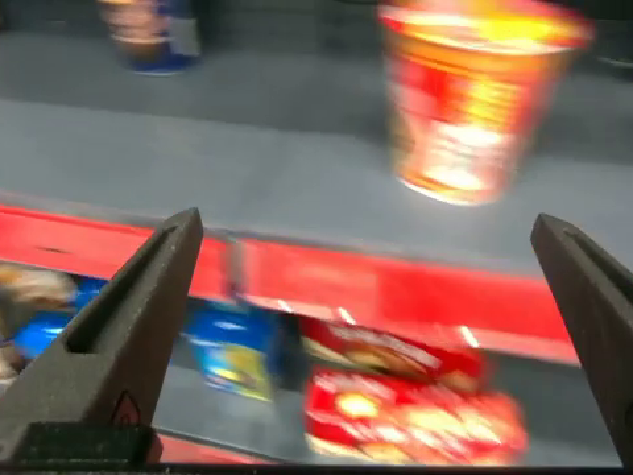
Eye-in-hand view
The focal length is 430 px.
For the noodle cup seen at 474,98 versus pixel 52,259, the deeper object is pixel 52,259.
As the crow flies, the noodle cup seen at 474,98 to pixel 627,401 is 0.20 m.
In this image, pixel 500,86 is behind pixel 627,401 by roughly 0.16 m.
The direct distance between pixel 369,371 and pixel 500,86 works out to 0.46 m.
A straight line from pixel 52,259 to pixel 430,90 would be 0.28 m long.
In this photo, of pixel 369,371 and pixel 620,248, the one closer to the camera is pixel 620,248.
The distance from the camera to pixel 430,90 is 0.24 m.
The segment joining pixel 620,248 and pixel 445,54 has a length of 0.16 m.
